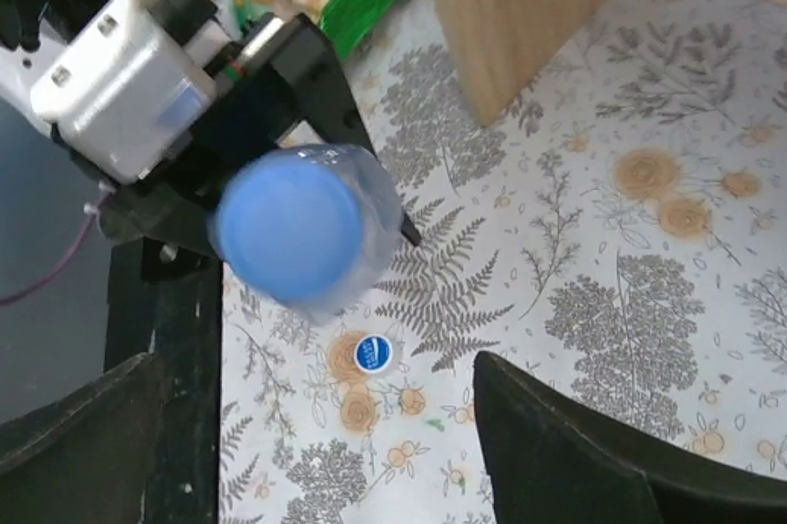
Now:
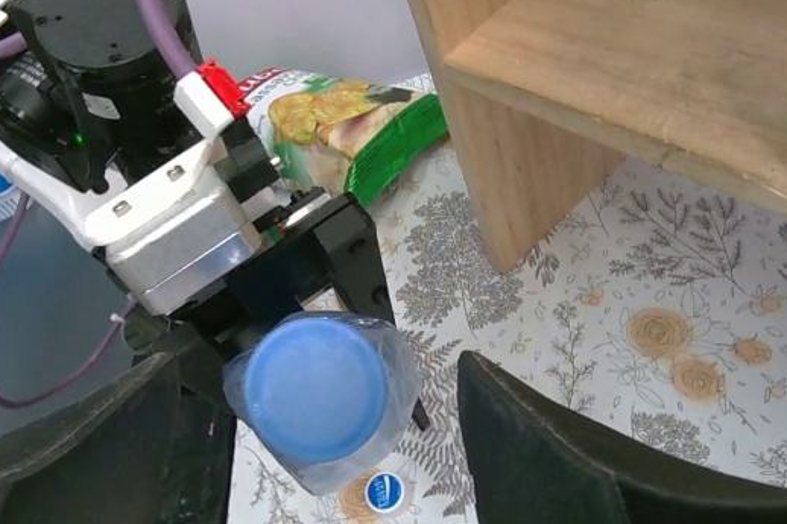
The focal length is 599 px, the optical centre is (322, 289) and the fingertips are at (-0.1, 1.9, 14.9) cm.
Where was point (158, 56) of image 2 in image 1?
out of view
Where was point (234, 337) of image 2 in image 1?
[214, 188]
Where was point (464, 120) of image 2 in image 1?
out of view
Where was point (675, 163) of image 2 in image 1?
out of view
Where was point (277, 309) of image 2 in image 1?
[252, 151]
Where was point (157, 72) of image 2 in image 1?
out of view
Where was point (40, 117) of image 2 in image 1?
out of view
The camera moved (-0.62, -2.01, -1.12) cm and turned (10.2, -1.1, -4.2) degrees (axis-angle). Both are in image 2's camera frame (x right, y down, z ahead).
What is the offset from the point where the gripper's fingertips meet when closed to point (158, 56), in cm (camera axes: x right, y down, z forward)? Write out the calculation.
In image 1: out of view, so can't triangulate
Estimated depth ≈ 21.6 cm
Right of the camera = (x - centre x) × depth / focal length = (158 - 322) × 21.6 / 599 = -5.9 cm
Down from the camera = (y - centre y) × depth / focal length = (56 - 289) × 21.6 / 599 = -8.4 cm
Offset = (right, down, depth) - fingertips = (-5.9, -8.4, 21.6) - (-0.1, 1.9, 14.9) = (-5.8, -10.3, 6.7) cm
If I closed now, would that point be between the fingertips? no
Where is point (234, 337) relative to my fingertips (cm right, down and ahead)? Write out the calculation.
In image 1: (214, 188)
Lens distortion: small
Corrected for the turn = (214, 188) rotated by (-10.2, 1.1, 4.2) degrees = (231, 289)
Parallax in y = 289 - 337 = -48 px
Pixels from centre = 289 - 289 = 0 px
Depth = (focal length × move down - pixels from centre × move ahead) / parallax = (599 × (-2.01) - 0 × (-1.12)) / (-48) = (-1203.99 - 0) / (-48) = -1203.99 / (-48) = 25.1 cm
Right of the camera = (x - centre x) × depth / focal length = (234 - 322) × 25.1 / 599 = -3.7 cm
Down from the camera = (y - centre y) × depth / focal length = (337 - 289) × 25.1 / 599 = 2.0 cm
Offset = (right, down, depth) - fingertips = (-3.7, 2.0, 25.1) - (-0.1, 1.9, 14.9) = (-3.6, 0.1, 10.2) cm
If I closed now, would that point be between the fingertips? no
